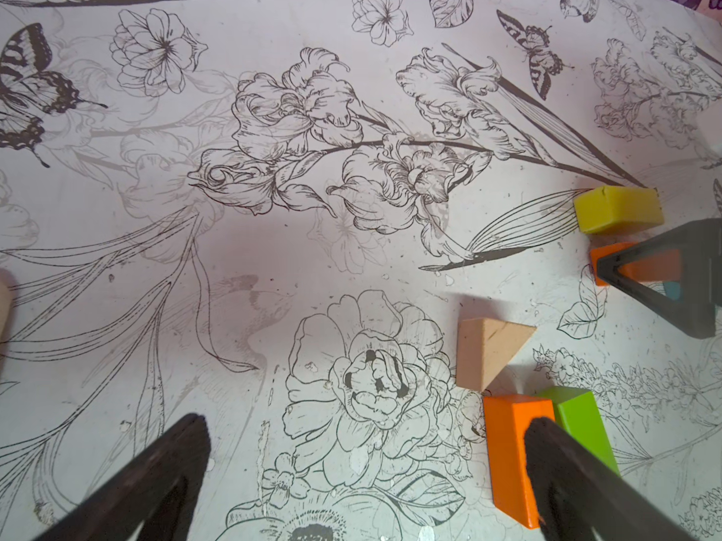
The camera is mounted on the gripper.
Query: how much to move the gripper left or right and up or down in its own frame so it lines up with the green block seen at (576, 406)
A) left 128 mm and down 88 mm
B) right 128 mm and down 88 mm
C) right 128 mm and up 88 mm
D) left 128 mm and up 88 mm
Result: B) right 128 mm and down 88 mm
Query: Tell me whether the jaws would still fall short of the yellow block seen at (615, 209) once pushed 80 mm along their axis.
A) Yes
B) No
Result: A) Yes
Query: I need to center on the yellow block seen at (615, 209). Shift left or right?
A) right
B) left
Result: A) right
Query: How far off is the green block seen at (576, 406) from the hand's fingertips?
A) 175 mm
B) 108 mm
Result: A) 175 mm
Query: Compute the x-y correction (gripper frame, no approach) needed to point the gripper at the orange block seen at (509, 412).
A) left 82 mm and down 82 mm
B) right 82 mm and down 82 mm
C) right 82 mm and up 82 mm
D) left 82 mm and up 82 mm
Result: B) right 82 mm and down 82 mm
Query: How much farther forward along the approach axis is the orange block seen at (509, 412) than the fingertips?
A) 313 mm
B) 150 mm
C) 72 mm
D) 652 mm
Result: C) 72 mm
